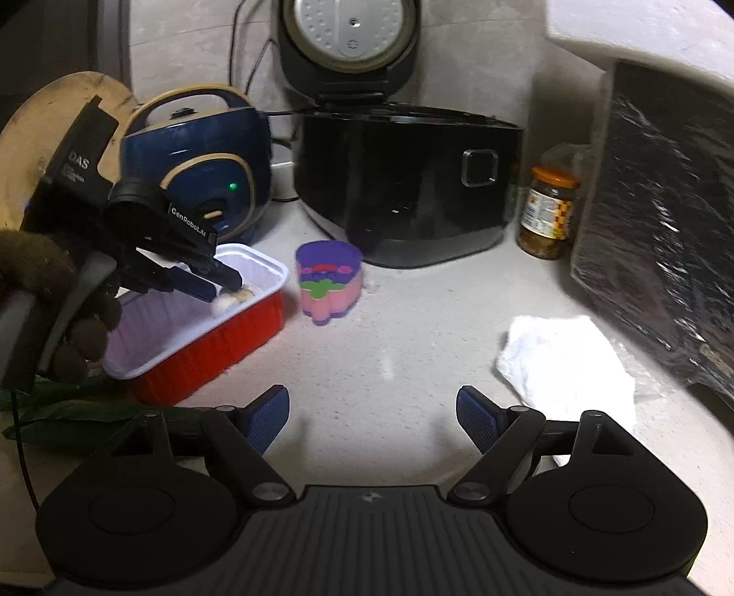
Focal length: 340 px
Would pulling the jar toward the purple-and-pink cup mean dragging it to the left in the image? yes
In image terms, which way, right or left, should the gripper shift to go from the purple-and-pink cup over to the blue cooker @ (197, 168)? left
Moving from the jar to the blue cooker @ (197, 168), does the horizontal pixel coordinate increase? no
